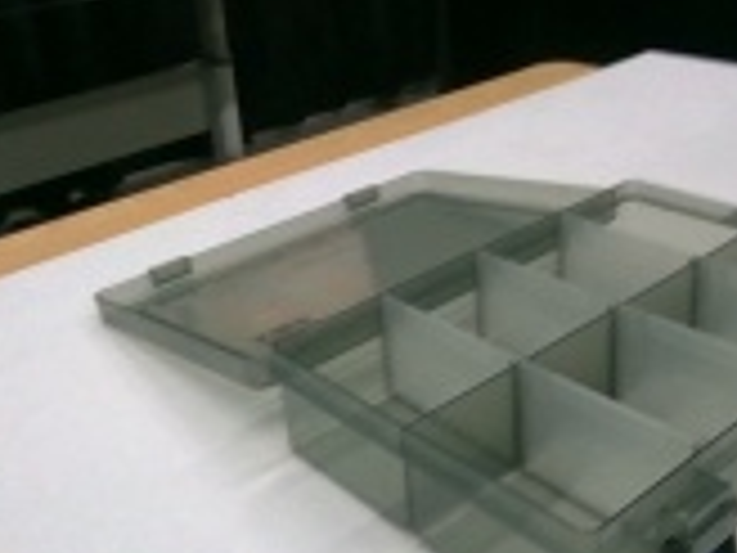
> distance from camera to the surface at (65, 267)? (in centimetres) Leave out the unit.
48
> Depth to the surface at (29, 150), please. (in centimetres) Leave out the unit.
186
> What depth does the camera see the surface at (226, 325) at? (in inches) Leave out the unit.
16
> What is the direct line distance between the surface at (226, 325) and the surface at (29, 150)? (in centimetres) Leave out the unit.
160
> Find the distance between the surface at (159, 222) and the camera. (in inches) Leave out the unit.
21
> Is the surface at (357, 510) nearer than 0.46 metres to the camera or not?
yes
